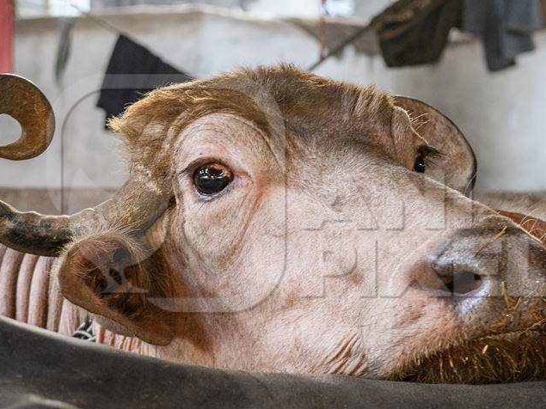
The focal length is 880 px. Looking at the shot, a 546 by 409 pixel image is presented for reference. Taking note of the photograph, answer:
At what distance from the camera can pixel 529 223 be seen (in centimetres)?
239

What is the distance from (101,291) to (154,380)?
847 mm

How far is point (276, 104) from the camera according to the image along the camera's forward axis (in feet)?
7.38

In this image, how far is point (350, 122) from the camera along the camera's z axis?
224 centimetres

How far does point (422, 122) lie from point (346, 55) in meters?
4.61

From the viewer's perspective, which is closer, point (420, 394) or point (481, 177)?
point (420, 394)

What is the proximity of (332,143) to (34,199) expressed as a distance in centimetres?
362

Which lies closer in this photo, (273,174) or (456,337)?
(456,337)

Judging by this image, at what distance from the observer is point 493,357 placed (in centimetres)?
174

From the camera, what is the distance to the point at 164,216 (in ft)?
7.44

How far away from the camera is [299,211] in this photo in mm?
2073

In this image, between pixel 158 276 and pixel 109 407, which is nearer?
pixel 109 407

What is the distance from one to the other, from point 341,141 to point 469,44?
612cm

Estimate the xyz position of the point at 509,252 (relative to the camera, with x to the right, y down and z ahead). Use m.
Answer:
(0.48, 0.10, 1.76)

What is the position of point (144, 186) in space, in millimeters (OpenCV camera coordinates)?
(-333, -48, 2295)

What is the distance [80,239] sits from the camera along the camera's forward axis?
2.05 metres

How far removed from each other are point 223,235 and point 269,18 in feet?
20.3

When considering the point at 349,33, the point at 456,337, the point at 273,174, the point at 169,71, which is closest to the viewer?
the point at 456,337

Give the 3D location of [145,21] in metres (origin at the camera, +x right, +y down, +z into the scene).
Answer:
(-1.19, -1.73, 8.29)

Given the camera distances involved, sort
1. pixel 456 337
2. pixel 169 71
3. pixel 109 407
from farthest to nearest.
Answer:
1. pixel 169 71
2. pixel 456 337
3. pixel 109 407

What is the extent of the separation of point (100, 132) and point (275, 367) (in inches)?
237

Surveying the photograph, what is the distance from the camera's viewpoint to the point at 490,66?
6.32 metres

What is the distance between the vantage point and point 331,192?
6.76ft
